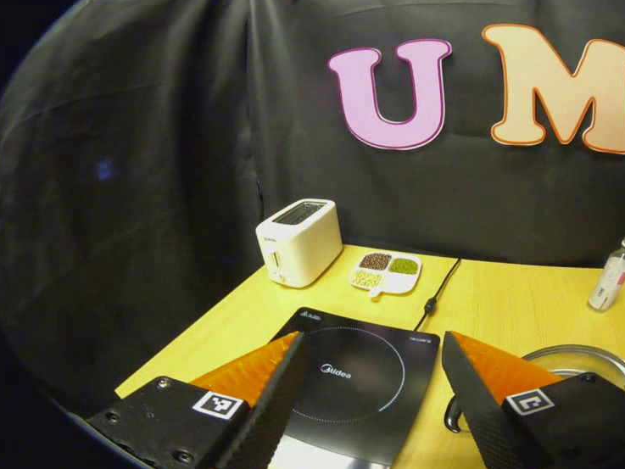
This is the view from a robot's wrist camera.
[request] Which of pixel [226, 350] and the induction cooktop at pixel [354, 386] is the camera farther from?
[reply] pixel [226, 350]
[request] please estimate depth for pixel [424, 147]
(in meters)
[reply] 0.477 m
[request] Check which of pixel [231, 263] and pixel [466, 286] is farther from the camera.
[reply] pixel [231, 263]
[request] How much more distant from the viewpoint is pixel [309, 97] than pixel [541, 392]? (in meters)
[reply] 0.533 m
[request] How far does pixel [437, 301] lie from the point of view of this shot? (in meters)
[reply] 0.452 m
